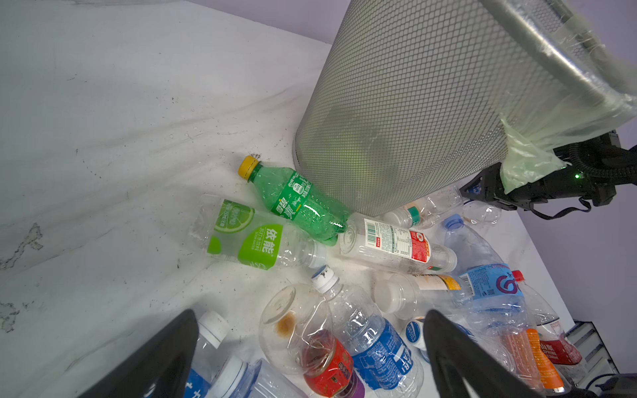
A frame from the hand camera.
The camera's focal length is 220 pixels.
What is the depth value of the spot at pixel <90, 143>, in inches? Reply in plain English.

From the lens, the spot at pixel <90, 143> is about 10.5 inches away.

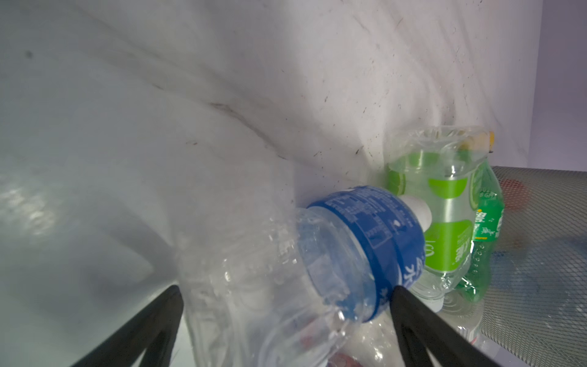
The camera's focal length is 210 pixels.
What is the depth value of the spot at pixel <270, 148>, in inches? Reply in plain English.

From the lens, the spot at pixel <270, 148> is about 4.6 inches away.

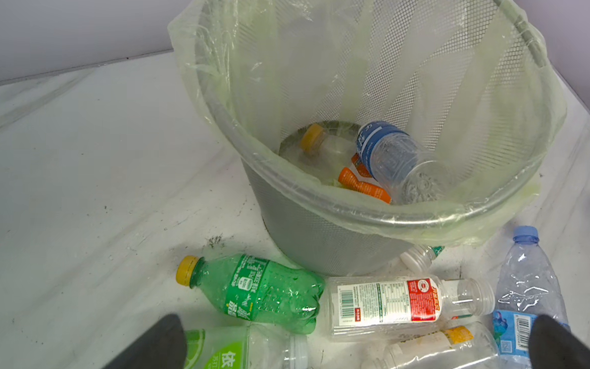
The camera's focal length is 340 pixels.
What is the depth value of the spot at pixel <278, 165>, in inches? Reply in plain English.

From the lens, the spot at pixel <278, 165> is about 7.7 inches away.

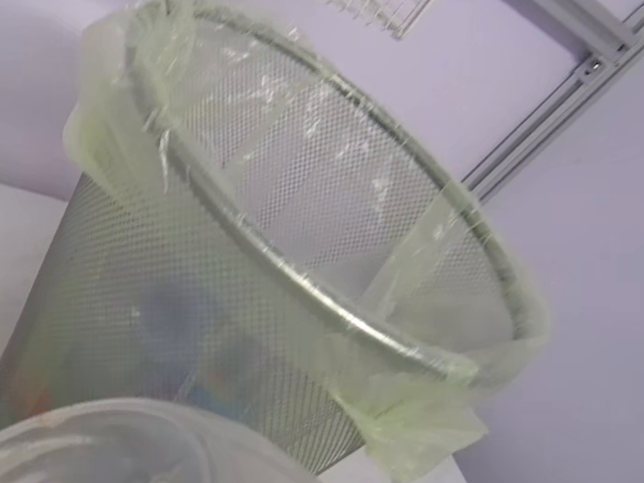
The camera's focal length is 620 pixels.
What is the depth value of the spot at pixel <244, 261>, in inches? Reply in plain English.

From the lens, the spot at pixel <244, 261> is about 9.9 inches away.

